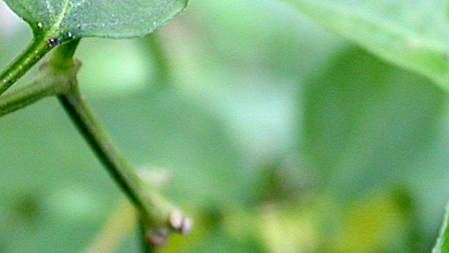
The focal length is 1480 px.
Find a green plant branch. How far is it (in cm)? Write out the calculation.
Position in the image: (113, 158)
Edges: (54, 56), (167, 238)
Apparent span = √((167 − 54)² + (238 − 56)²) = 214 px
Physical span ≈ 1.8 cm
Depth = focal length × physical span / apparent span = 1480 × 1.8 / 214 = 12.4 cm
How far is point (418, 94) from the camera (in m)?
0.187
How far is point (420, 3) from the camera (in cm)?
14.2
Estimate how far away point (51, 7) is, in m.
0.109
